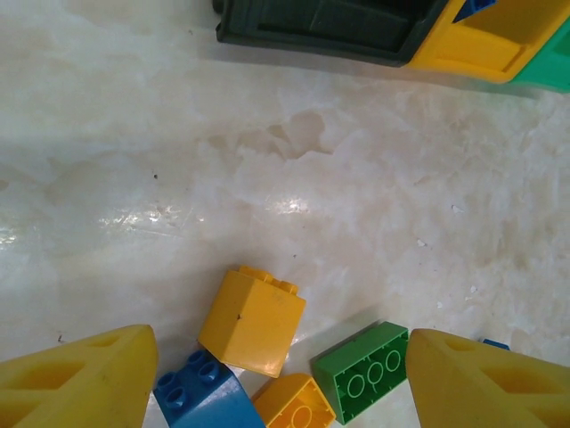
Looking from the camera, how much further away is the flat green brick near (364, 383) than the smaller orange brick near (295, 404)?
1 inch
Could you estimate how far the blue brick near (201, 392) is from the camera?
A) 18 inches B) 6 inches C) 10 inches D) 31 inches
B
Is the spot at pixel (63, 25) nearer the camera than the spot at pixel (467, 43) is?
A) No B) Yes
B
Any idea how far the smaller orange brick near (295, 404) is from the spot at pixel (222, 138)?
A) 11 inches B) 6 inches
B
